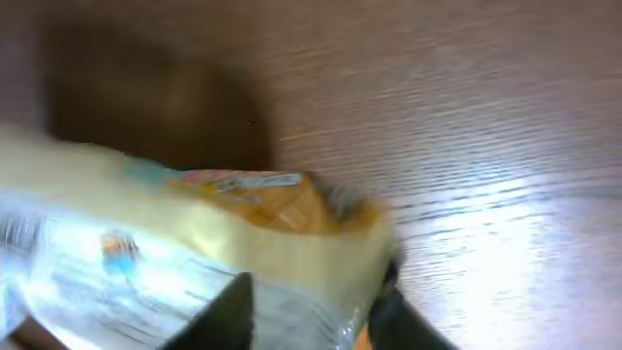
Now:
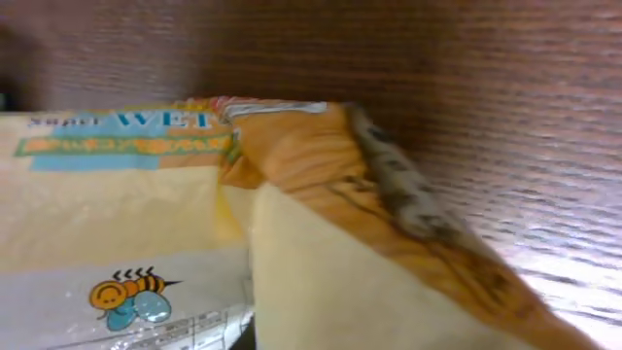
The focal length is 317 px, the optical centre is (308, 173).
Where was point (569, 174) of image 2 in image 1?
[401, 157]
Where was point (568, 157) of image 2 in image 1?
[397, 149]
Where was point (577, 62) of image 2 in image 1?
[385, 109]
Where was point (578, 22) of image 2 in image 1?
[379, 94]
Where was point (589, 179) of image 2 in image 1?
[409, 156]
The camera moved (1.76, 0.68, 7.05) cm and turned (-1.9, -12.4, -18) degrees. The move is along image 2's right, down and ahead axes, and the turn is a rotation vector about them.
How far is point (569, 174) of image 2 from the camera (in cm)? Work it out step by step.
Match in image 1: (401, 157)
Lens distortion: small
Corrected for the turn = (401, 157) rotated by (1.9, 12.4, 18) degrees = (483, 188)
Disparity in x = 483 - 569 = -86 px
Pixels from centre = 483 - 308 = 175 px
Depth = (focal length · move right - pixels from centre · move ahead) / disparity = (317 · 1.76 - 175 · 7.05) / (-86) = (557.92 - 1233.75) / (-86) = -675.83 / (-86) = 7.9 cm
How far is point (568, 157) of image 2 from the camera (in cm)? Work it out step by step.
Match in image 1: (397, 149)
Lens distortion: small
Corrected for the turn = (397, 149) rotated by (1.9, 12.4, 18) degrees = (481, 179)
Disparity in x = 481 - 568 = -87 px
Pixels from centre = 481 - 308 = 173 px
Depth = (focal length · move right - pixels from centre · move ahead) / disparity = (317 · 1.76 - 173 · 7.05) / (-87) = (557.92 - 1219.65) / (-87) = -661.73 / (-87) = 7.6 cm
